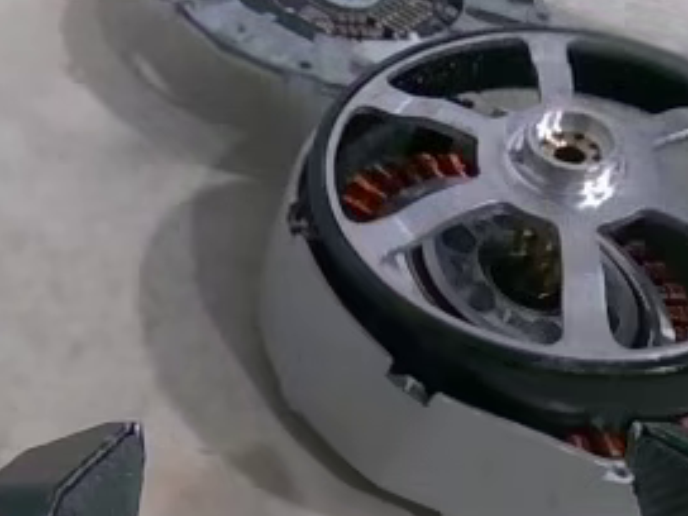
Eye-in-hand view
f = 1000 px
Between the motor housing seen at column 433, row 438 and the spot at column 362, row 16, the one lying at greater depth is the spot at column 362, row 16.
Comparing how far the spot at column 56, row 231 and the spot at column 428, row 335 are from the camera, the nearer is the spot at column 428, row 335.
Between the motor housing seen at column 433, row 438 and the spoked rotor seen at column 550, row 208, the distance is 38 millimeters.
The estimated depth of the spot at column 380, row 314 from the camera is 129 millimeters.
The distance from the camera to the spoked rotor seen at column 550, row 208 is 144 millimeters.
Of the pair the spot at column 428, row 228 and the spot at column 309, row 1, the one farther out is the spot at column 309, row 1.
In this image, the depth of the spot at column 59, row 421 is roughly 133 millimeters.
